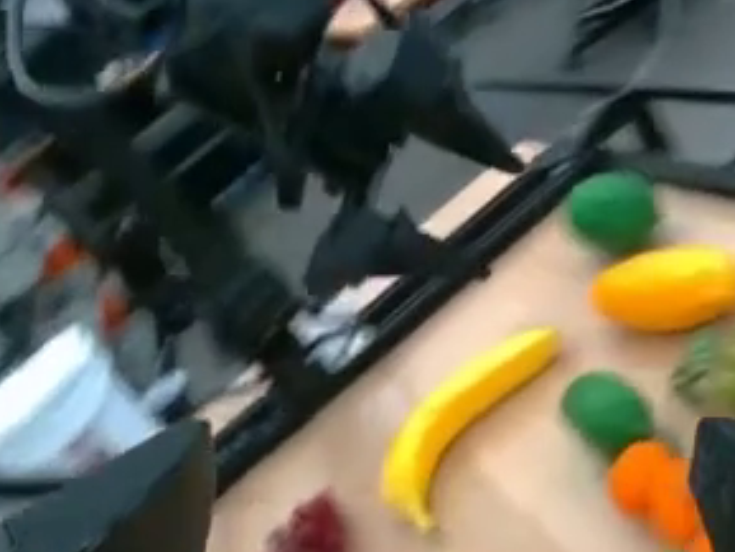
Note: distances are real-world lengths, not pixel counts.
the spot at (372, 443)–the spot at (659, 52) distance	2785 millimeters.
the spot at (586, 87) camera distance	3211 millimeters.
sensor-to-spot at (659, 52) distance	3071 millimeters.
the spot at (156, 303) to the spot at (481, 207) straight line	3076 millimeters.
range the spot at (733, 237) to the spot at (654, 372)	141 millimeters.
